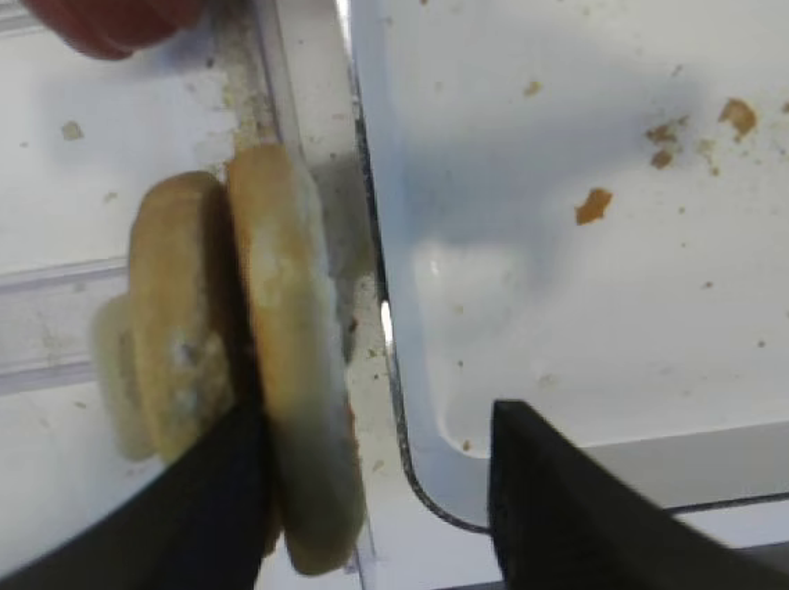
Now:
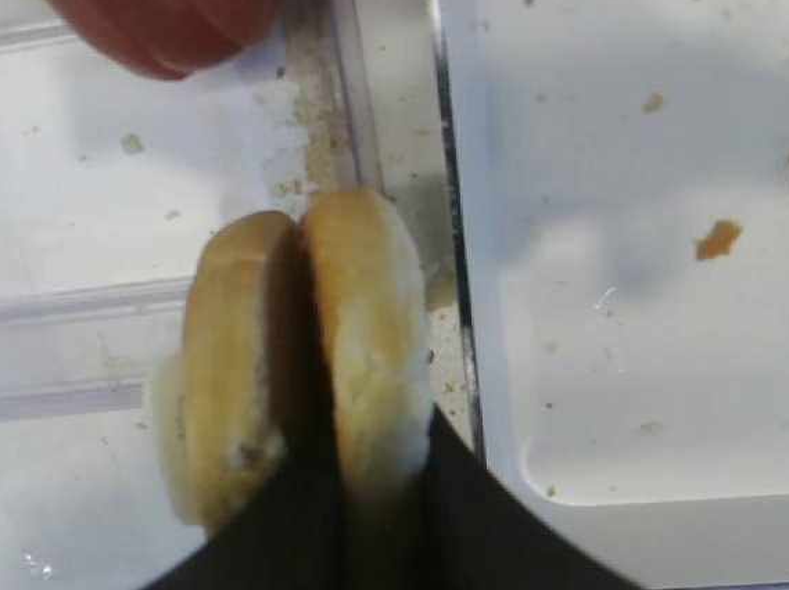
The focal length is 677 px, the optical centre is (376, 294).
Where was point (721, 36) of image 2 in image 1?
[583, 31]
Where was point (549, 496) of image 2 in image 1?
[465, 450]
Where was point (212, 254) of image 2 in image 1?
[152, 199]
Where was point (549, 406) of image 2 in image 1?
[461, 364]
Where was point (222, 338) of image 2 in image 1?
[161, 259]
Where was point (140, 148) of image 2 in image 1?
[80, 135]
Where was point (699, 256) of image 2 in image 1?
[579, 221]
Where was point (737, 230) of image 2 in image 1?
[608, 197]
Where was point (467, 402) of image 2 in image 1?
[388, 361]
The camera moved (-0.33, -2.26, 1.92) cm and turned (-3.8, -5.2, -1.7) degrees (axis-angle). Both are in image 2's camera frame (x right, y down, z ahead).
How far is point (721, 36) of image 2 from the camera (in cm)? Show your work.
Match in image 1: (583, 31)
Lens distortion: small
Corrected for the turn = (583, 31) rotated by (3.8, 5.2, 1.7) degrees = (669, -25)
Disparity in y = -25 - 36 = -61 px
Pixels from centre = -25 - 294 = -319 px
Depth = (focal length * move down - pixels from centre * move ahead) / disparity = (677 * (-2.26) - (-319) * 1.92) / (-61) = (-1530.02 - (-612.48)) / (-61) = -917.54 / (-61) = 15.0 cm
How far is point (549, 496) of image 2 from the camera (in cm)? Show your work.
Match in image 1: (465, 450)
Lens distortion: small
Corrected for the turn = (465, 450) rotated by (3.8, 5.2, 1.7) degrees = (523, 409)
Disparity in y = 409 - 496 = -87 px
Pixels from centre = 409 - 294 = 115 px
Depth = (focal length * move down - pixels from centre * move ahead) / disparity = (677 * (-2.26) - 115 * 1.92) / (-87) = (-1530.02 - 220.8) / (-87) = -1750.82 / (-87) = 20.1 cm
